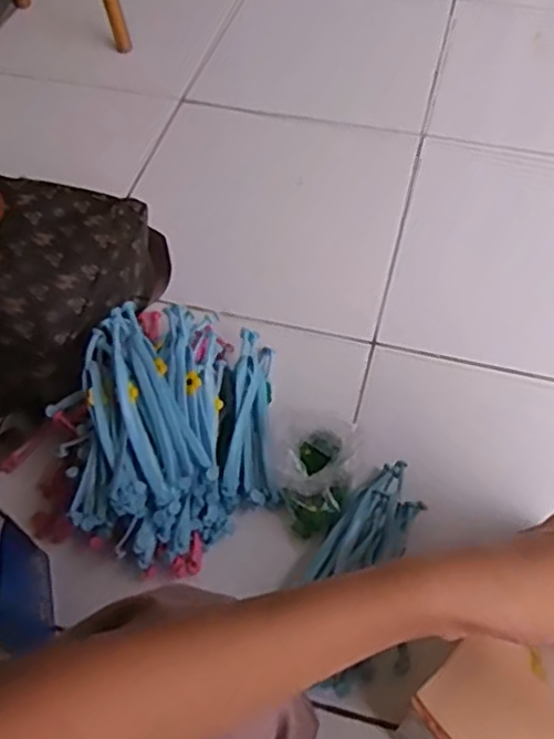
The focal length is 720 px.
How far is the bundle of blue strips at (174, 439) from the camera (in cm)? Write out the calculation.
Edge pixels: (178, 304), (178, 577)
True span ≈ 28.3 cm
Span in pixels = 577 − 304 = 273 px
Distance = focal length × true span ÷ span in pixels = 720 × 28.3 ÷ 273 = 74.6 cm
